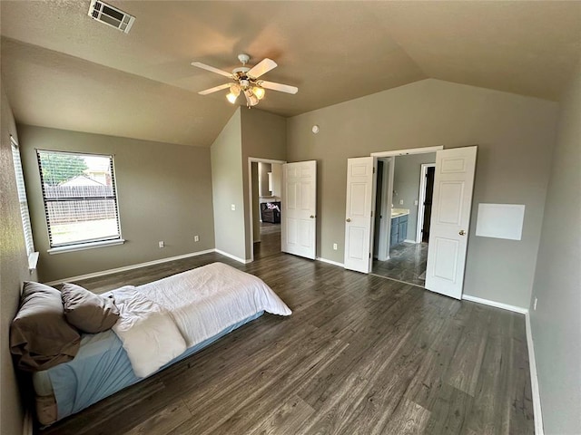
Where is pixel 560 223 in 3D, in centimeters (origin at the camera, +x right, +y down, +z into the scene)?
(224, 5, 192)

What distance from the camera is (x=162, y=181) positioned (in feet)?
15.9

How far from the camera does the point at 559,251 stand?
5.94 feet

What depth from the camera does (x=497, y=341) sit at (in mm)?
2389

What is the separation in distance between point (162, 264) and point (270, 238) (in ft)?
9.90

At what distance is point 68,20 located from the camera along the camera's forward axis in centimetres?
210

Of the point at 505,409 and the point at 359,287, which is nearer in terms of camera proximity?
the point at 505,409

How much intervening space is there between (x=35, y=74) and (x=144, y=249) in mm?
3073

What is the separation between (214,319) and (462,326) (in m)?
2.74

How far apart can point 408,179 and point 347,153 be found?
2.89 metres

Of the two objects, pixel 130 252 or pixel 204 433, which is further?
pixel 130 252

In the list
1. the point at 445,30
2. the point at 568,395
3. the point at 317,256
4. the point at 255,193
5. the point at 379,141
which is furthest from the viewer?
the point at 255,193

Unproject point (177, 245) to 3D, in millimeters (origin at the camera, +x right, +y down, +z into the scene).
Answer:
(-2532, 620, 5184)

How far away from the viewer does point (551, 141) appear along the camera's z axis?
259cm

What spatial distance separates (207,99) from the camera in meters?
4.04

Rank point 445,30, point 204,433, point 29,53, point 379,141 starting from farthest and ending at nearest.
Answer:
point 379,141, point 29,53, point 445,30, point 204,433

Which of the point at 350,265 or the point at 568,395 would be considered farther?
the point at 350,265

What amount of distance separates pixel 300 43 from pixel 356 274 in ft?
11.6

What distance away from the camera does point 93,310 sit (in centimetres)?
181

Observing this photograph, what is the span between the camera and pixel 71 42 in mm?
2404

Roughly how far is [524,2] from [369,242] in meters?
3.26

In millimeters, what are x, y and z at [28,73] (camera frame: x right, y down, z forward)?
(-3102, -1704, 2740)

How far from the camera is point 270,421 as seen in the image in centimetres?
159
